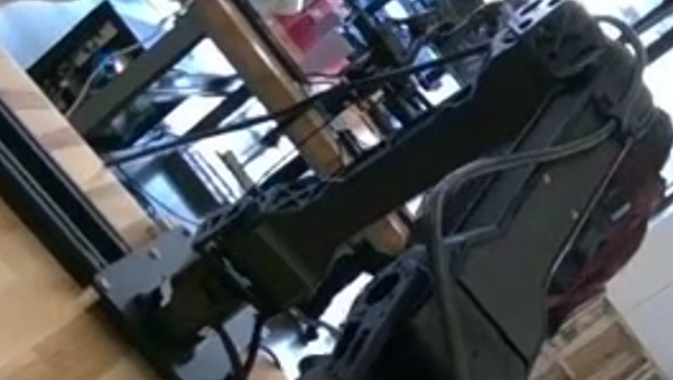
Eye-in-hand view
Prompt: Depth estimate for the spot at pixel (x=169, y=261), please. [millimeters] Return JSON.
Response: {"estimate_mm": 736}

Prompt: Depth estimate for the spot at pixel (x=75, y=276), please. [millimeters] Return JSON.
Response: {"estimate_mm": 659}

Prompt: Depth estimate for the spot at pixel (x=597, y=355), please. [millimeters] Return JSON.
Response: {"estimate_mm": 4453}

